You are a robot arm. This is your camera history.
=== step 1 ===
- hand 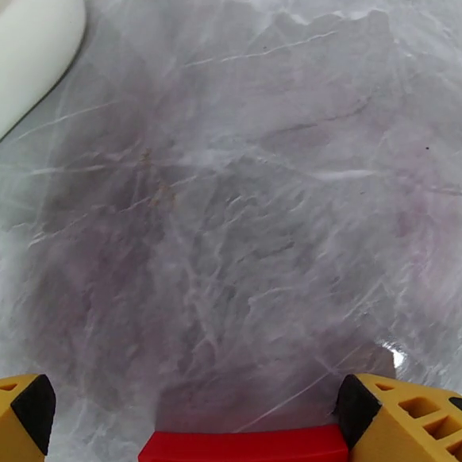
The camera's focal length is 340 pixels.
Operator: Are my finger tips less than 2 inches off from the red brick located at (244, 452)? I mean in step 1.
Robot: yes
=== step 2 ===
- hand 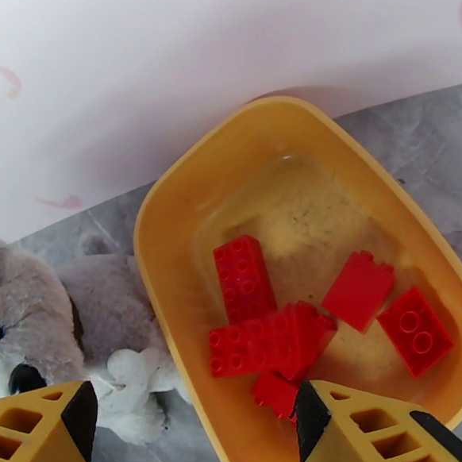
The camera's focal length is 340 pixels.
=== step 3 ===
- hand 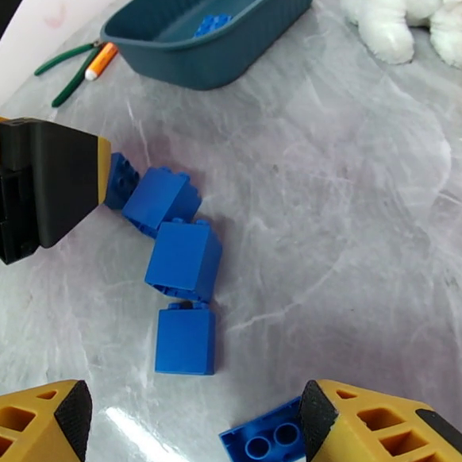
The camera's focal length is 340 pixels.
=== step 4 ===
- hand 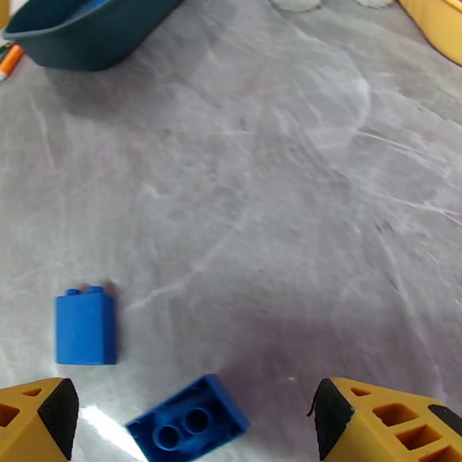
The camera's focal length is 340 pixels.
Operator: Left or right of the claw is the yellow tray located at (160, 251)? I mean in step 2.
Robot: left
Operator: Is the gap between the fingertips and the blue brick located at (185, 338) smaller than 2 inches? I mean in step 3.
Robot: no
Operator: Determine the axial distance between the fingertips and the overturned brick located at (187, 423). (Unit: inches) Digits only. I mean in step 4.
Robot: 0.8
